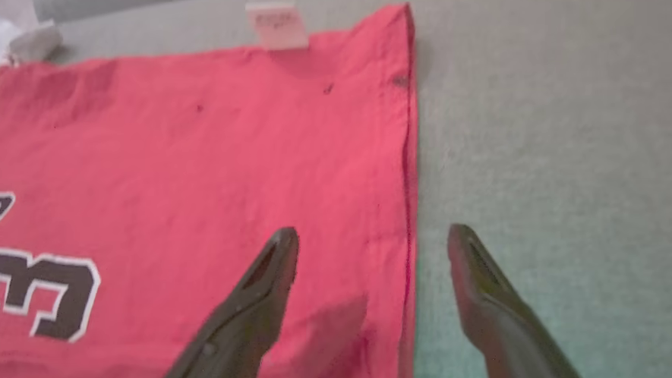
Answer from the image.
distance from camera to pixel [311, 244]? 6.2 inches.
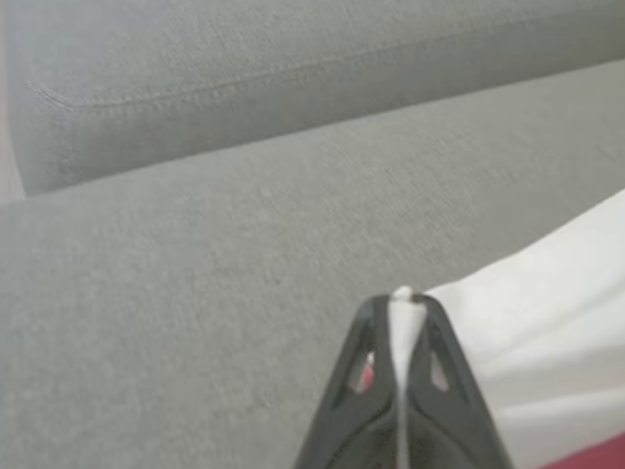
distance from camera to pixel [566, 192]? 10.8 inches.
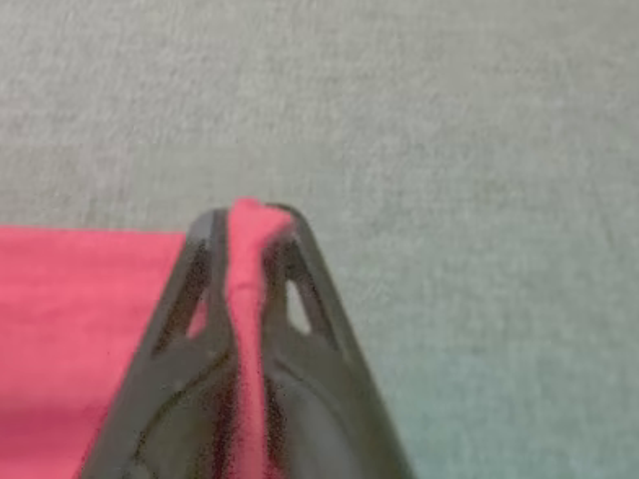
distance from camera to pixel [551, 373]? 6.7 inches.
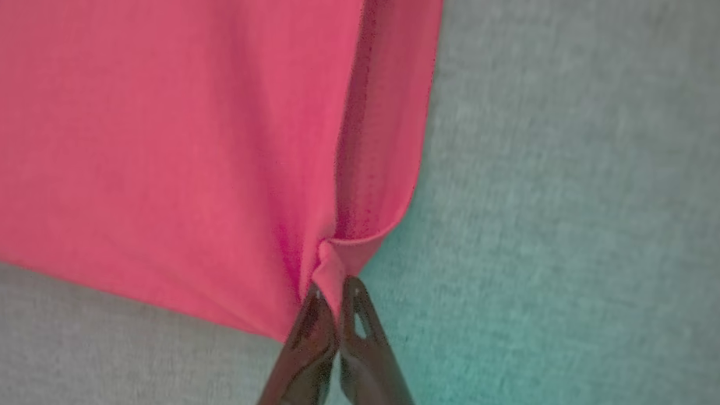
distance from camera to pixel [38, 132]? 4.4 inches.
